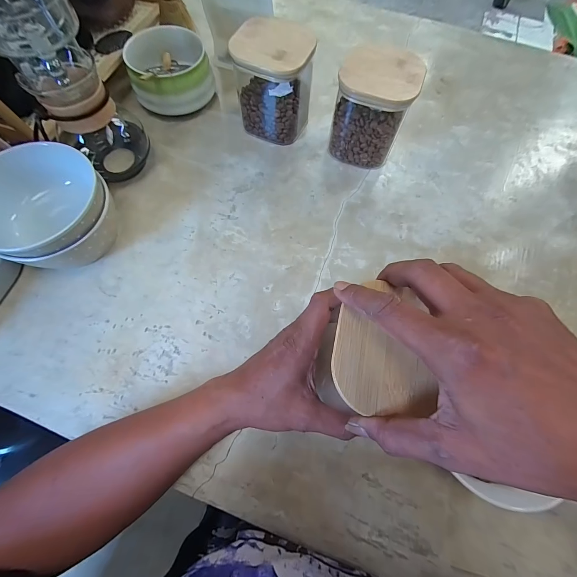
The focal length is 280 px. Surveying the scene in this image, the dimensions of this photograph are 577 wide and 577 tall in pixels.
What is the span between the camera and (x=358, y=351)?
20.4 cm

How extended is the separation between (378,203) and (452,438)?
335mm

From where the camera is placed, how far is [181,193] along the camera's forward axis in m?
0.411

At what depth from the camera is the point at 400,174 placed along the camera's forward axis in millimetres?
434

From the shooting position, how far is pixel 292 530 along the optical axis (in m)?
0.269

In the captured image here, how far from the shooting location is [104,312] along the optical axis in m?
0.342

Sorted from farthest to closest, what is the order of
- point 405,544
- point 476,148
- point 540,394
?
point 476,148, point 405,544, point 540,394

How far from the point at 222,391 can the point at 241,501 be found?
0.397ft

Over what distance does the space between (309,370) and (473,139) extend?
0.484m

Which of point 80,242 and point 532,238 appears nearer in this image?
point 80,242

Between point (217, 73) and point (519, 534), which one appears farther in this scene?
point (217, 73)

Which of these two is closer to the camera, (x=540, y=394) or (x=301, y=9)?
(x=540, y=394)

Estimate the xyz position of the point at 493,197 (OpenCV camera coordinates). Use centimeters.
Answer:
(31.2, -13.9, 42.8)

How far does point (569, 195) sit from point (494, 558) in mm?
490

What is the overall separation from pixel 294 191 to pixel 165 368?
0.292 m

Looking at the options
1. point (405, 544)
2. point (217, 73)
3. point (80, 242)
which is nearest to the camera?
point (405, 544)

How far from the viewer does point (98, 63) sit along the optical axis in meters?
0.428

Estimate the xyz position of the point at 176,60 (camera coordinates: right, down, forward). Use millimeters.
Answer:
(-190, -388, 479)

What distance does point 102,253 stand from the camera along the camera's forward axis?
358 mm

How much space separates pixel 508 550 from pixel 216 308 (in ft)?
1.260

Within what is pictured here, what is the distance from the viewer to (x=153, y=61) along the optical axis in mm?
463

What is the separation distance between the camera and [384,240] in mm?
390

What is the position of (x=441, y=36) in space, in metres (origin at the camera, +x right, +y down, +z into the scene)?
(0.300, -0.495, 0.554)
